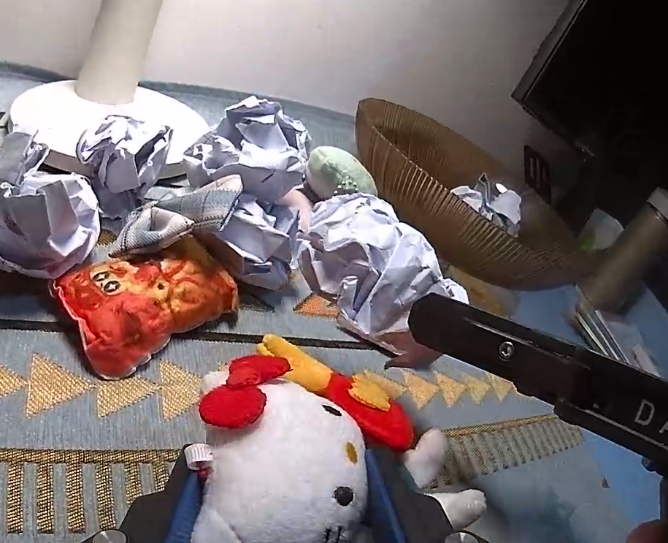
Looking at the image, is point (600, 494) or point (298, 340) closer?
point (298, 340)

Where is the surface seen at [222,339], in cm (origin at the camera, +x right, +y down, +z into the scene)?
(-5.2, 3.1, 20.1)

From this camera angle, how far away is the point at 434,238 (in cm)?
34.2

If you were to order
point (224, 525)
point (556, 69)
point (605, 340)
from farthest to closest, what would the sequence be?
point (605, 340) > point (556, 69) > point (224, 525)

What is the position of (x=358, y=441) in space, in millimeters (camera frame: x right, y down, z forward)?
(7, 45, 115)

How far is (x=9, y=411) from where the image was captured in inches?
4.83

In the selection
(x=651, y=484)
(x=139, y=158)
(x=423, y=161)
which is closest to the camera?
(x=139, y=158)

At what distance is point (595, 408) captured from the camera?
86 mm

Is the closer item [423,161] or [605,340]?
[605,340]

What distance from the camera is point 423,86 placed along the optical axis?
19.04 inches

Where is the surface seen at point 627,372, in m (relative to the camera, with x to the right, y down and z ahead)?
(0.067, 0.020, 0.084)

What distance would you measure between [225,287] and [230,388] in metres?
0.096

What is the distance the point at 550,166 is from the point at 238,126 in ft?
1.876

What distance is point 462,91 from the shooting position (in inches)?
19.83

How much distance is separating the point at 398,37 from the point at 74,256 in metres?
0.401

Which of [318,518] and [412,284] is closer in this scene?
[318,518]

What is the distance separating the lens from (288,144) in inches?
8.89

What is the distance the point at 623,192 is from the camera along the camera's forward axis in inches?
20.63

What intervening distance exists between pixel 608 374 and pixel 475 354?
4.2 cm

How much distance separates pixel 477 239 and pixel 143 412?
0.250m

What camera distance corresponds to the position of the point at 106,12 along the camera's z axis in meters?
0.258

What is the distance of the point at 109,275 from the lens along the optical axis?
167 mm

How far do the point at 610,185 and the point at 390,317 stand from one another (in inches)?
20.15
